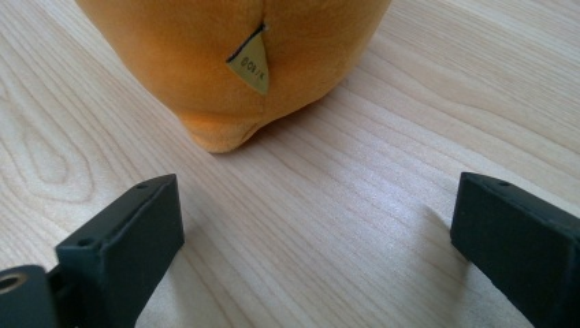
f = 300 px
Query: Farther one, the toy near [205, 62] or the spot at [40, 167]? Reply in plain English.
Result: Ranking the toy near [205, 62] and the spot at [40, 167] by depth, the farther comes out as the spot at [40, 167].
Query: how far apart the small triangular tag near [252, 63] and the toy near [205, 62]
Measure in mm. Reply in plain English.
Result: The toy near [205, 62] lies at a distance from the small triangular tag near [252, 63] of about 11 millimetres.
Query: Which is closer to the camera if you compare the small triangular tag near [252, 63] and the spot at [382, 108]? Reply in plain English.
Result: Between the spot at [382, 108] and the small triangular tag near [252, 63], the nearer to the camera turns out to be the small triangular tag near [252, 63].
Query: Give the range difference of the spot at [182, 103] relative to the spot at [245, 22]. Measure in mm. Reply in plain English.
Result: Seen from the camera, the spot at [182, 103] lies further off than the spot at [245, 22] by about 23 millimetres.
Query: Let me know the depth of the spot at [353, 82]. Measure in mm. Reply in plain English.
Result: Judging by eye, the spot at [353, 82] is 132 millimetres from the camera.
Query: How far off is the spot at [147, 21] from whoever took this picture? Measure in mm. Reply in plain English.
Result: In camera coordinates, the spot at [147, 21] has a depth of 60 millimetres.
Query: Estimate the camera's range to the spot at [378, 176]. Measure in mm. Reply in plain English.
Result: The camera sees the spot at [378, 176] at a depth of 111 millimetres.
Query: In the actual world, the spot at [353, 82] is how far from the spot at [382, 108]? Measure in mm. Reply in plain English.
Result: distance from the spot at [353, 82] to the spot at [382, 108] is roughly 18 millimetres
